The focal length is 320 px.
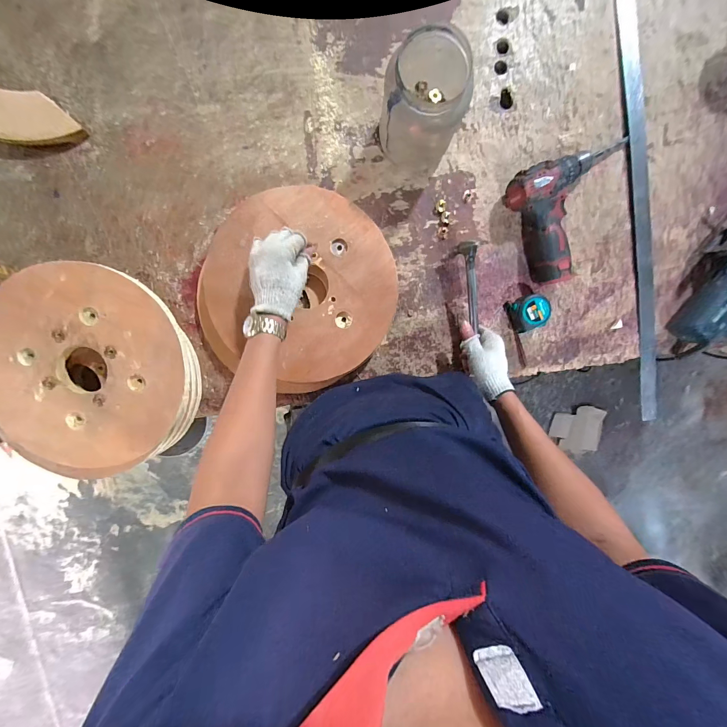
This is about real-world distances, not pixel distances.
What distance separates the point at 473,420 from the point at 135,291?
0.53 metres

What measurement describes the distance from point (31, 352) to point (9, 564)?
1.65 m

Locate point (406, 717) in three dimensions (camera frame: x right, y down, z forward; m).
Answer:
(0.020, 0.164, 0.149)

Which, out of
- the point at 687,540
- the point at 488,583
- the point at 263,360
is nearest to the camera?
the point at 488,583

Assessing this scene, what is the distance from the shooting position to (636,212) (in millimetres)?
572

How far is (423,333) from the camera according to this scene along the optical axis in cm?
60.7

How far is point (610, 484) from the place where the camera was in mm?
1306

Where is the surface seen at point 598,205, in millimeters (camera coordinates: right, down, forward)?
(420, -283, 576)

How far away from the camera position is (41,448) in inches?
20.96

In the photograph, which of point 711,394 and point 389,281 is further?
point 711,394

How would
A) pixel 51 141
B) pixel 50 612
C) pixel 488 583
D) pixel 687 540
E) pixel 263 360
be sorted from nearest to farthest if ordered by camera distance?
pixel 488 583 → pixel 263 360 → pixel 51 141 → pixel 687 540 → pixel 50 612

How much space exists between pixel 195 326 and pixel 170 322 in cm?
10.1

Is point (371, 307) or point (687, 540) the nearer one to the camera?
point (371, 307)

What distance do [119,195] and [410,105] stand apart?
1.665 ft

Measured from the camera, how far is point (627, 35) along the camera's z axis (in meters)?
0.54

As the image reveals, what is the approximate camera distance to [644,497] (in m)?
1.31

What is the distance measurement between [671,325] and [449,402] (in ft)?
1.64

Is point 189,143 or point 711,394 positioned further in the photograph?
point 711,394

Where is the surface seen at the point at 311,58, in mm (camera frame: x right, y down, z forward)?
(-86, -509, 537)

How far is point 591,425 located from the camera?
4.304 feet

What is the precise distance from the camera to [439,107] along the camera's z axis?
429 mm

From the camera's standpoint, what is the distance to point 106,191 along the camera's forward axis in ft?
1.83

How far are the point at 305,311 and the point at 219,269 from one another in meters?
0.16
